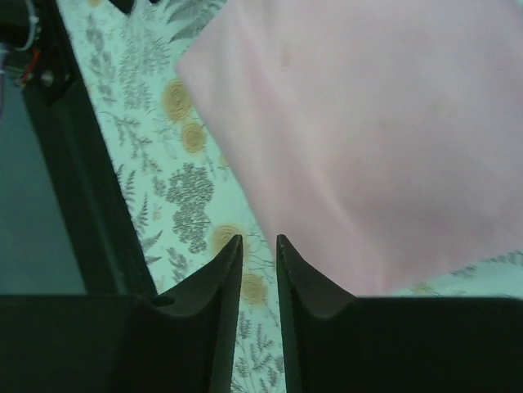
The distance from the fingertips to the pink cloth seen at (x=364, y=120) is 11 cm.
